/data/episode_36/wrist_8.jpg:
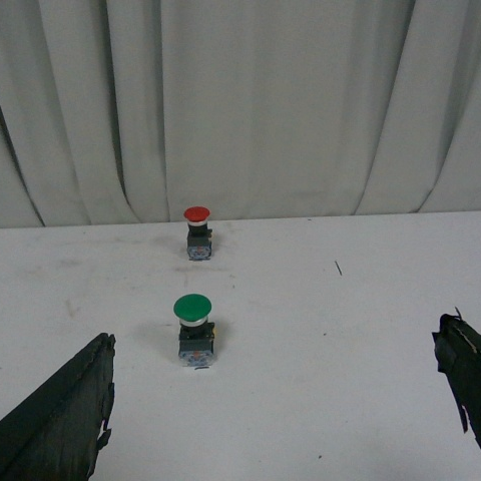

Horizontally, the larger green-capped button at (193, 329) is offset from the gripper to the left.
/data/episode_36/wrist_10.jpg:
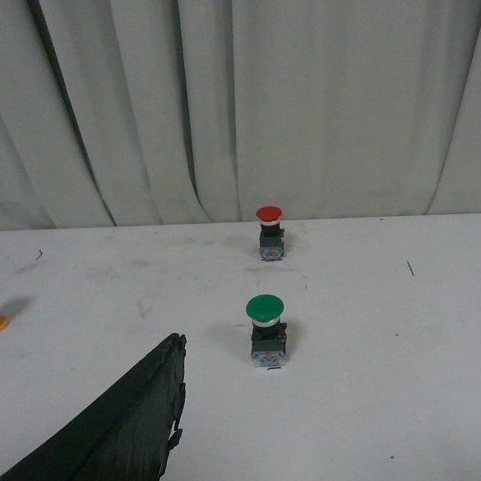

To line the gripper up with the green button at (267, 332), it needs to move 42 mm left.
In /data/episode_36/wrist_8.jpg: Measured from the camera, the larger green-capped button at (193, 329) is 397 mm away.
